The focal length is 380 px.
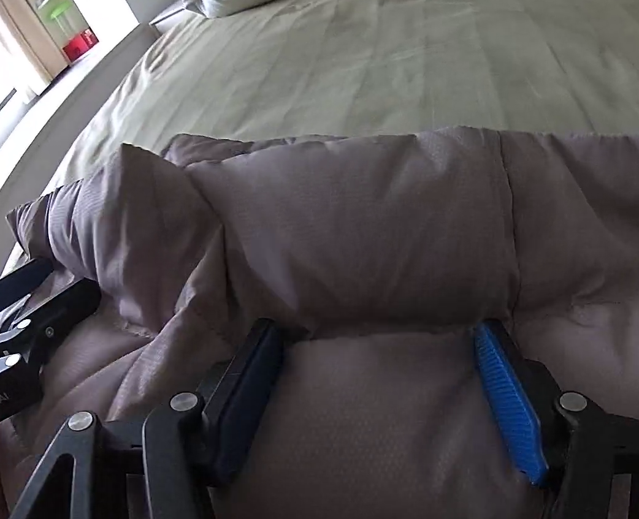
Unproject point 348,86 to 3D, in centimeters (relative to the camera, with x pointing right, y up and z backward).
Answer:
(2.4, 16.3, -33.4)

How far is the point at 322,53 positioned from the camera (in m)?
0.394

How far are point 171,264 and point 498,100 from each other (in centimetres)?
26.4

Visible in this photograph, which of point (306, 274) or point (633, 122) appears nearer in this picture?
point (306, 274)

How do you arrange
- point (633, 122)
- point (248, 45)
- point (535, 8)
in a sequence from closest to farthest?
point (633, 122) < point (535, 8) < point (248, 45)

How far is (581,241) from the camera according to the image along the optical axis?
105 mm

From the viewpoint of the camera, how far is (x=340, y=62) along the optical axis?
36.7cm

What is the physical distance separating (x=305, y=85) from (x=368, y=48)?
0.085 metres

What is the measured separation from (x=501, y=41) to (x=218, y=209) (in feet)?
1.097

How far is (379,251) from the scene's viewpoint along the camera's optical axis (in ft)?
0.374

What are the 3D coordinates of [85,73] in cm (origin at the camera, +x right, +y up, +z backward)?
(-95.1, 68.3, -114.5)

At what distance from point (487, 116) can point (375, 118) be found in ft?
0.299

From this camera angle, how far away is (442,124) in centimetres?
26.4

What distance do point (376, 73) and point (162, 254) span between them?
0.290m

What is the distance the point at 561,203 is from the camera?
107 mm

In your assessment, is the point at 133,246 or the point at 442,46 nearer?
the point at 133,246

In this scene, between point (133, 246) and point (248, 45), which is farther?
point (248, 45)

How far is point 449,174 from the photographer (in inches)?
4.38

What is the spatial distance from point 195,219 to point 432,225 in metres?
0.081

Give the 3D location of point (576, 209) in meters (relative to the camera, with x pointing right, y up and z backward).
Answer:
(0.086, 0.016, -0.106)

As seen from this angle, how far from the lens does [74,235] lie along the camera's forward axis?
15.4 cm

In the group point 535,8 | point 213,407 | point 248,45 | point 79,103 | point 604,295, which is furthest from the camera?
point 79,103

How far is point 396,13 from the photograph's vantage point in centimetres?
39.9
